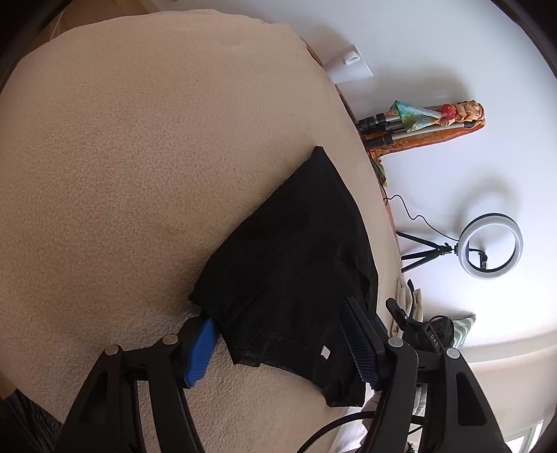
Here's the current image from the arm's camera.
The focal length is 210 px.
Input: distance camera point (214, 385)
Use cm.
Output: 10.0 cm
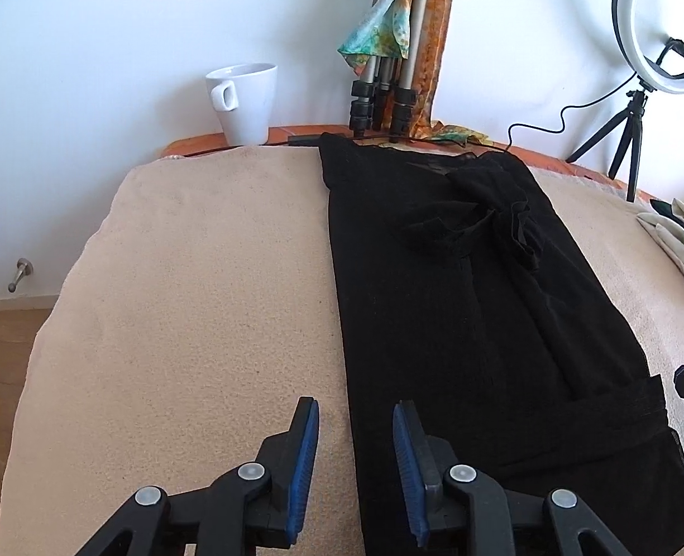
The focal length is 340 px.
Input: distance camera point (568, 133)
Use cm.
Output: 45.0 cm
